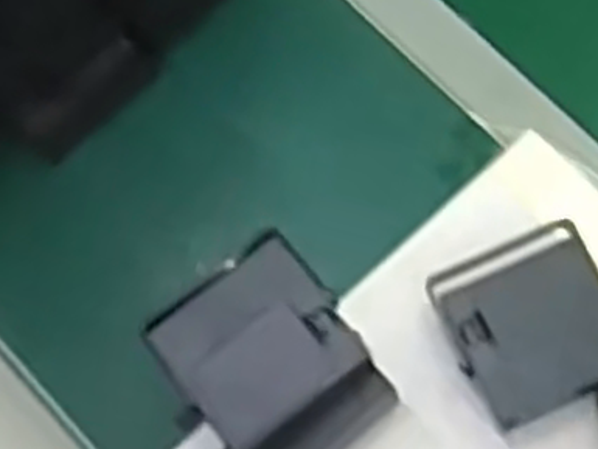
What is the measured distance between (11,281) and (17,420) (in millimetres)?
136

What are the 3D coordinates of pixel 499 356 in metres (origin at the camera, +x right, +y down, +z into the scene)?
(0.111, 0.073, 0.614)

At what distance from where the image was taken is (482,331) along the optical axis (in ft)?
1.964

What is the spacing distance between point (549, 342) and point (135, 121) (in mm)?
294

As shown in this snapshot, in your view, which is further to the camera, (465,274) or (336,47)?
(336,47)

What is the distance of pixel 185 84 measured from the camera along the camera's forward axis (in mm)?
724

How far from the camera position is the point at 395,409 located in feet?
2.077

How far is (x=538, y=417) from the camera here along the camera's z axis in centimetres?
61.5

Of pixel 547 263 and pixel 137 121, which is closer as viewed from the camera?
pixel 547 263

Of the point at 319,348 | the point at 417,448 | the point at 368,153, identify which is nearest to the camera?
the point at 319,348

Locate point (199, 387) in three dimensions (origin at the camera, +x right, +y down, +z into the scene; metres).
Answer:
(-0.050, 0.083, 0.576)

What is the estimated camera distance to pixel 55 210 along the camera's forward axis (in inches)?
28.29

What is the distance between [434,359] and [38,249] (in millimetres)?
257

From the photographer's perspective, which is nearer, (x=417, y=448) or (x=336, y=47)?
(x=417, y=448)

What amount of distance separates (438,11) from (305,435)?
29.3 centimetres

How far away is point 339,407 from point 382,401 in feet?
0.102

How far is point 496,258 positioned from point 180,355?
0.585 feet

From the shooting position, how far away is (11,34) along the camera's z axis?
64.2 cm

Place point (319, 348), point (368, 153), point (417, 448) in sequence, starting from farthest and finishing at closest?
point (368, 153), point (417, 448), point (319, 348)

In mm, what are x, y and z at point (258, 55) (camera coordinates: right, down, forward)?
(-24, -107, 723)

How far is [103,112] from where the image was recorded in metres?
0.716

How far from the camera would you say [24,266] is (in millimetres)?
715

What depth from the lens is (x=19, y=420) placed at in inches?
23.71
